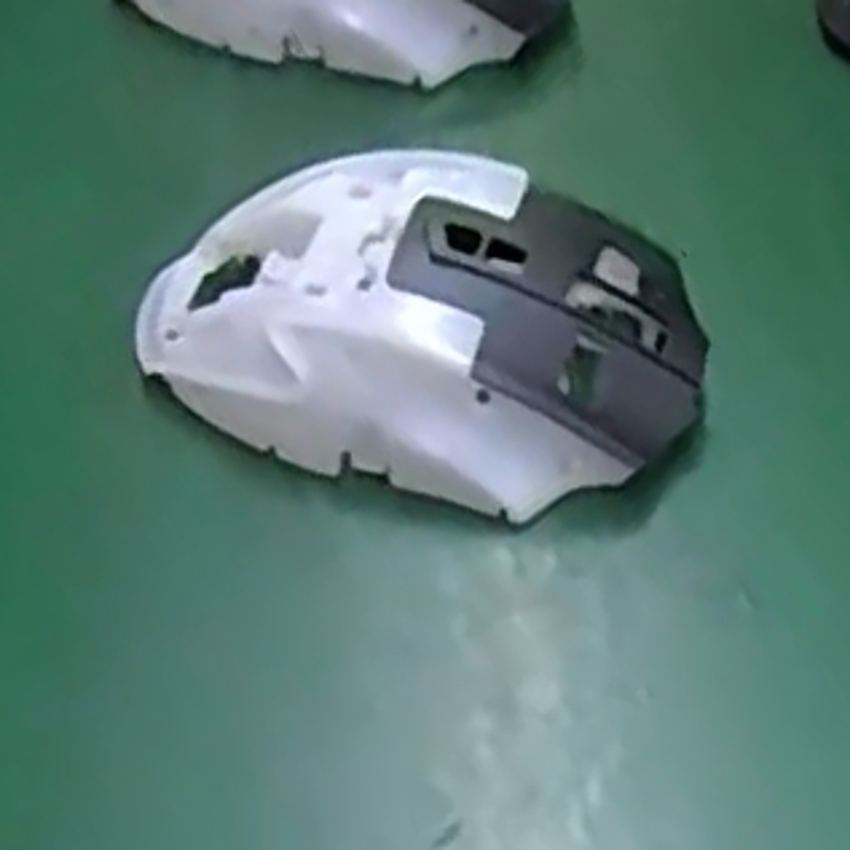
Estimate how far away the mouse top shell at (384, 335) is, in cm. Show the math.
Edges: (156, 273), (702, 411)
True size ≈ 11.2 cm
Apparent size = √((702 − 156)² + (411 − 273)²) = 563 px
Focal length ≈ 1740 px
Depth = focal length × true size / apparent size = 1740 × 11.2 / 563 = 34.6 cm
